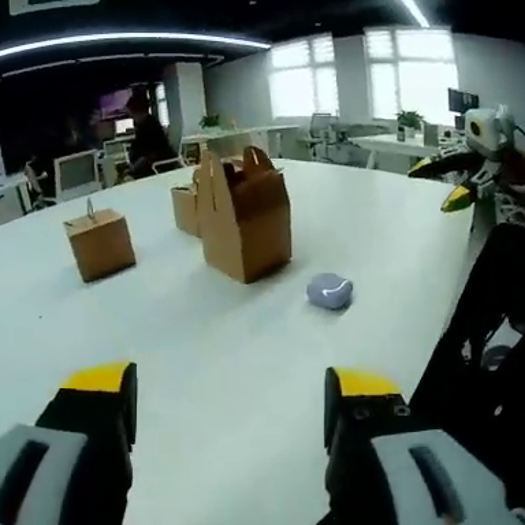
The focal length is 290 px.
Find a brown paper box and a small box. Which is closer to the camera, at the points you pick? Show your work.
Brown paper box: pixel (244, 207), depth: about 34.7 cm
Small box: pixel (100, 241), depth: about 42.1 cm
Compare the depths: 34.7 < 42.1
Answer: brown paper box
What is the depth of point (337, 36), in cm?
385.6
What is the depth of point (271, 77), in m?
5.137
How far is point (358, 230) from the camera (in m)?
0.493
